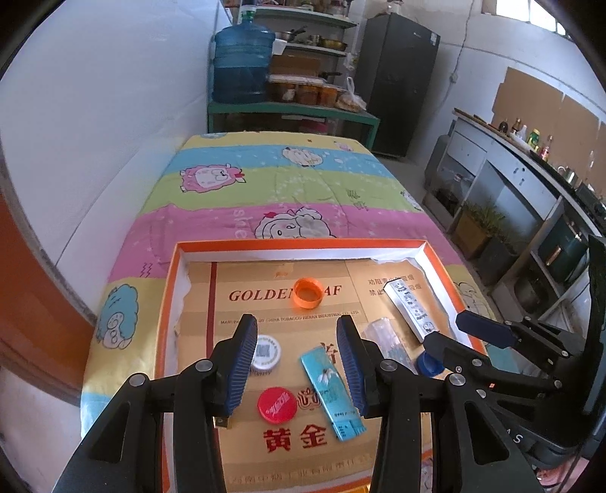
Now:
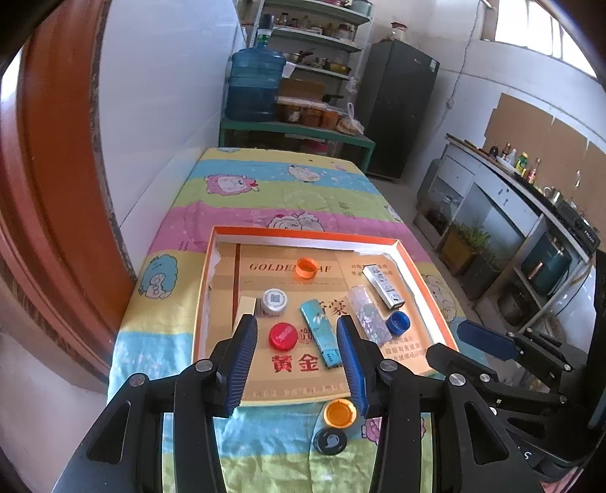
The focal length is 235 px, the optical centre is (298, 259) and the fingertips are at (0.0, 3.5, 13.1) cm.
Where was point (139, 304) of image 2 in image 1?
[98, 357]
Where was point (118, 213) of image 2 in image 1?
[50, 246]
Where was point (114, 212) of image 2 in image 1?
[42, 247]
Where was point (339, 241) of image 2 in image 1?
[351, 248]
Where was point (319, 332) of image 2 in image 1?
[327, 396]
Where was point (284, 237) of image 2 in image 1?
[275, 250]
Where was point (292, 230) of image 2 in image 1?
[286, 239]
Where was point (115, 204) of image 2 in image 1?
[42, 236]
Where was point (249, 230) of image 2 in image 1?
[225, 244]
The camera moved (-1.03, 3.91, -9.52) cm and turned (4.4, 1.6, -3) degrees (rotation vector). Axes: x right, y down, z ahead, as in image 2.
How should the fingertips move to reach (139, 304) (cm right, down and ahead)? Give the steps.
Same point in image 1: (98, 357)
Lens distortion: too large to triangulate
Depth ~ 22.8 cm
Right of the camera ~ -18.9 cm
Down from the camera ~ 5.3 cm
From the fingertips = (right, down, depth) - fingertips = (-18.9, 5.3, 22.8) - (0.0, 3.5, 13.1) = (-18.9, 1.8, 9.7) cm
Is that point where the fingertips would close? no
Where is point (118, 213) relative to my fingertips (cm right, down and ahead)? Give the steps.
Same point in image 1: (50, 246)
Lens distortion: too large to triangulate
Depth ~ 20.3 cm
Right of the camera ~ -20.3 cm
Down from the camera ~ -5.3 cm
From the fingertips = (right, down, depth) - fingertips = (-20.3, -5.3, 20.3) - (0.0, 3.5, 13.1) = (-20.3, -8.8, 7.2) cm
Is that point where the fingertips would close? no
